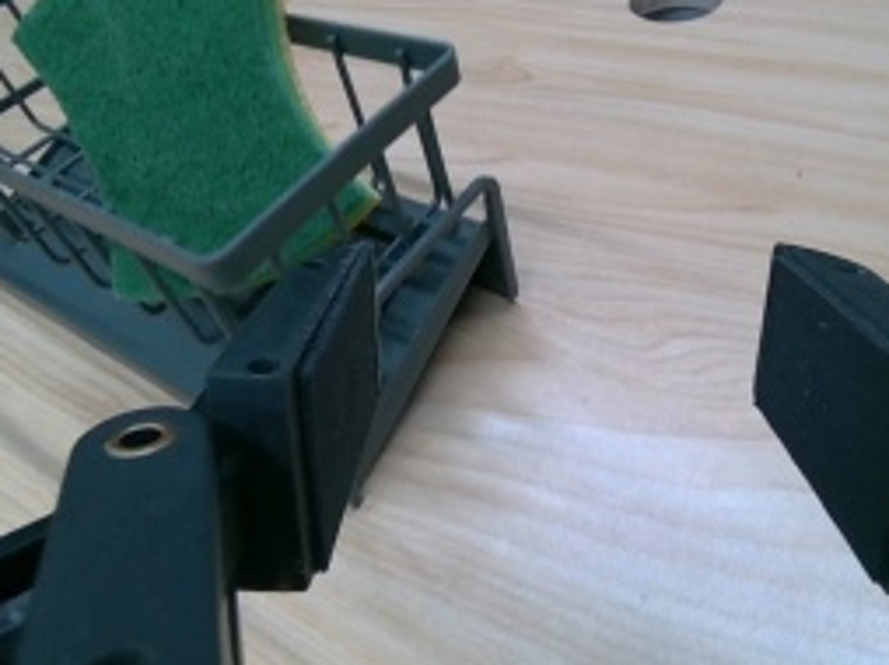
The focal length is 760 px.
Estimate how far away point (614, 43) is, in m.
0.39
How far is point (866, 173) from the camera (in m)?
0.29
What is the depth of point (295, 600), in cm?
21.2
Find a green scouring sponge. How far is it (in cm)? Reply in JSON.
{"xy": [155, 43], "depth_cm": 21.0}
